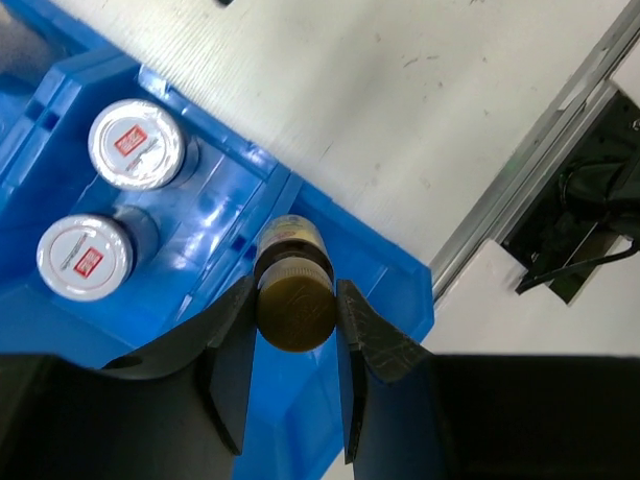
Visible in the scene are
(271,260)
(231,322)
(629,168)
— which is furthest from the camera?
(629,168)

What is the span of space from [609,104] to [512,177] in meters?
0.128

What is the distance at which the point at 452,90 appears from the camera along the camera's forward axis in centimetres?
40.2

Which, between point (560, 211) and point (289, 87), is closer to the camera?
point (289, 87)

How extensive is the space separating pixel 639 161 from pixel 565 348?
0.230 m

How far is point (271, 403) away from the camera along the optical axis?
0.420 metres

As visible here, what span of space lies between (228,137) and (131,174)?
8.3 cm

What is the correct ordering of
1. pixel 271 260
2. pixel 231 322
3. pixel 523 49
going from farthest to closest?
1. pixel 523 49
2. pixel 271 260
3. pixel 231 322

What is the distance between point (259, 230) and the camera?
28.3cm

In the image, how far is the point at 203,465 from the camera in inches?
3.07

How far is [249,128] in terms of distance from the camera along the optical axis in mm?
378

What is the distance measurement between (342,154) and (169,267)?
0.644 feet

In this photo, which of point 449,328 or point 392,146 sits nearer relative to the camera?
point 392,146

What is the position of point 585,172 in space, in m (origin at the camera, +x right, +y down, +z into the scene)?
(0.263, -0.067, 0.408)

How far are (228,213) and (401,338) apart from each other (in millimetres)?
315

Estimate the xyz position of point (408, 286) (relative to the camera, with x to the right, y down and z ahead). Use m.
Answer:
(0.078, 0.041, 0.361)

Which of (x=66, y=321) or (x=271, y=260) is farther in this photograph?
(x=66, y=321)

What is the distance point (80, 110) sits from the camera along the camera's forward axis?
0.265 meters

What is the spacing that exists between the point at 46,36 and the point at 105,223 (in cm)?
15.8

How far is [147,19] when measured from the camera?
1.148ft

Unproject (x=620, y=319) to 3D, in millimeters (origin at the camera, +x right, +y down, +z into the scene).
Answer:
(345, 92, 472)

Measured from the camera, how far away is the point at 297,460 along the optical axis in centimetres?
34.6

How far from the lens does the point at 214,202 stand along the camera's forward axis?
0.380 m
